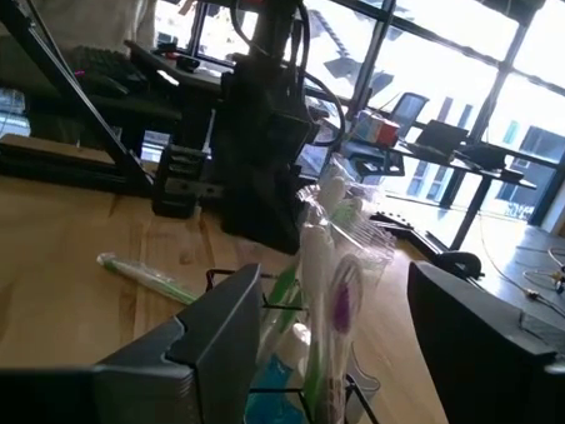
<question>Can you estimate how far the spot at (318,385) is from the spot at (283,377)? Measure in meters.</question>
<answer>0.061</answer>
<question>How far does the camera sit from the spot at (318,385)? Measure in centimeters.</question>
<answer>18.7</answer>
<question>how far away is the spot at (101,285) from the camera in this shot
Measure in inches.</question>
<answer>16.1</answer>
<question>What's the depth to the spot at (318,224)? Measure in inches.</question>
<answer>7.2</answer>
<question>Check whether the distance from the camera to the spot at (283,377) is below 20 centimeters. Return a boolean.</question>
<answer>False</answer>
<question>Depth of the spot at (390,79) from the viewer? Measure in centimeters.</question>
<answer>365.2</answer>
